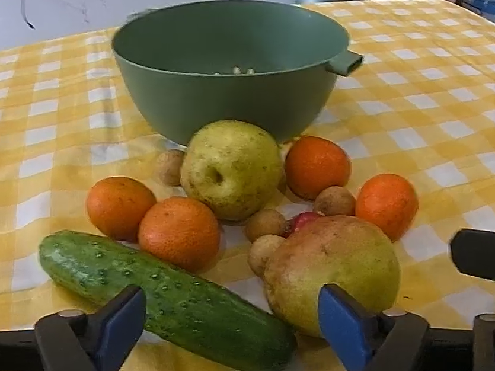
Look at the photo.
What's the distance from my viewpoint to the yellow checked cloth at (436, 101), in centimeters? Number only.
41.9
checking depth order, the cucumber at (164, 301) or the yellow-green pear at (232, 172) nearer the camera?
cucumber
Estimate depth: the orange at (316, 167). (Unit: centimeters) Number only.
28.4
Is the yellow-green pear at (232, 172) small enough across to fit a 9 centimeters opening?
Yes.
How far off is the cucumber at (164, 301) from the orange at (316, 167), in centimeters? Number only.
13.8
